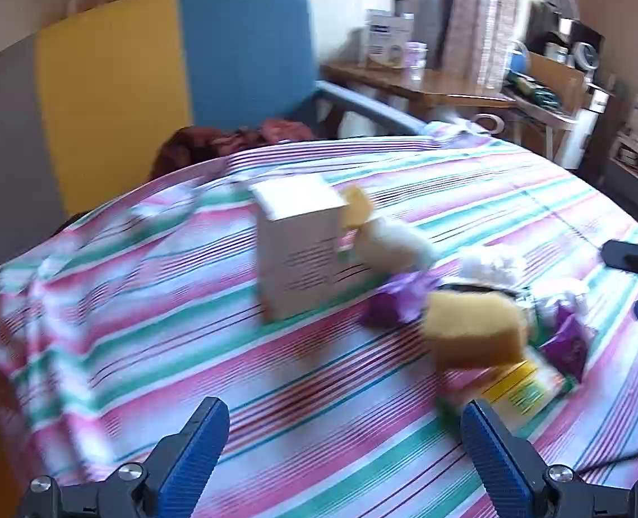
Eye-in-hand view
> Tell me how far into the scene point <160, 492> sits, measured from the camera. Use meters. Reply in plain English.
The range from the camera to point <160, 492> is 0.06 metres.
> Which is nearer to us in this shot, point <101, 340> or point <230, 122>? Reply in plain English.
Looking at point <101, 340> and point <230, 122>, what sits nearer the lens is point <101, 340>.
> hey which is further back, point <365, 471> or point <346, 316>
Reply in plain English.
Of point <365, 471> and point <346, 316>, the one farther from the camera is point <346, 316>.
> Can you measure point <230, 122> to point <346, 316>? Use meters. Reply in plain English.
The distance from point <230, 122> to point <346, 316> is 0.76 metres.
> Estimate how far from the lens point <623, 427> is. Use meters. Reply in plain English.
Point <623, 427> lies at roughly 0.18 metres from the camera.
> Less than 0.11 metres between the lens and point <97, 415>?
nope
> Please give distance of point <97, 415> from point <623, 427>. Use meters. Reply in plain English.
In the real scene, point <97, 415> and point <623, 427> are separated by 0.43 metres, point to point.
